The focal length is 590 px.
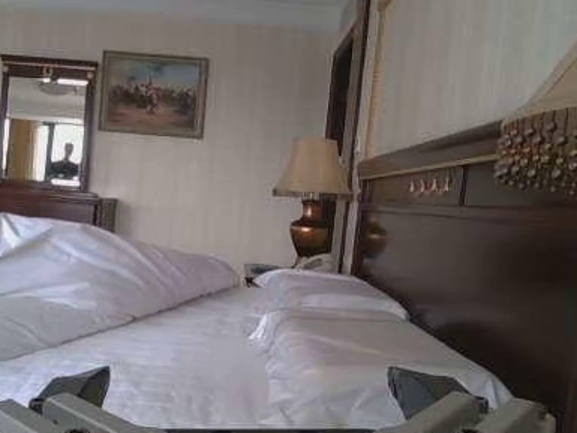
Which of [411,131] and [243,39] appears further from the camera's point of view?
[243,39]

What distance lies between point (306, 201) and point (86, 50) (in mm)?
2291

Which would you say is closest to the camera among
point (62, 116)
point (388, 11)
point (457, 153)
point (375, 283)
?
point (457, 153)

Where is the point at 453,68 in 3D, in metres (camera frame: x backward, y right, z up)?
(-1.889, 0.500, 0.454)

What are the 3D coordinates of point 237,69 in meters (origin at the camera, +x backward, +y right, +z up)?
(-4.458, -0.390, 1.103)

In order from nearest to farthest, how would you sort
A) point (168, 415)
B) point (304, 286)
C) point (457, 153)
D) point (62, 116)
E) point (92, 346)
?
point (168, 415) → point (92, 346) → point (457, 153) → point (304, 286) → point (62, 116)

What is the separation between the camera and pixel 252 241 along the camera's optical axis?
450.7 cm

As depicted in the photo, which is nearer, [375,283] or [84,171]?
[375,283]

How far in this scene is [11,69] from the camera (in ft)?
13.960

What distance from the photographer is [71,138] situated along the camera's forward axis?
432.6 cm

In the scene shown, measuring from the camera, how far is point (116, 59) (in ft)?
14.335

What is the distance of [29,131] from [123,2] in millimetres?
1205

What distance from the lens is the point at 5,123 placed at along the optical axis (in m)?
4.272

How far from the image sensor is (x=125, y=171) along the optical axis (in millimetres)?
4410

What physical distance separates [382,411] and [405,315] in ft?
2.923

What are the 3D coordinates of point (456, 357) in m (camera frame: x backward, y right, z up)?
(-1.236, 0.342, -0.291)

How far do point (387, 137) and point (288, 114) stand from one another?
195.7cm

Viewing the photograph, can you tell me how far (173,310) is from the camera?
1938 millimetres

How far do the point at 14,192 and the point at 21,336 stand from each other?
296.6 cm

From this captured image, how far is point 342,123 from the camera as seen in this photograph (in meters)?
4.357

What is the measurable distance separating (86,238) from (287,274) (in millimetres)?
1035

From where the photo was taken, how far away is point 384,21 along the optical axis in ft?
9.604

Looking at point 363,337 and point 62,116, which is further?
point 62,116
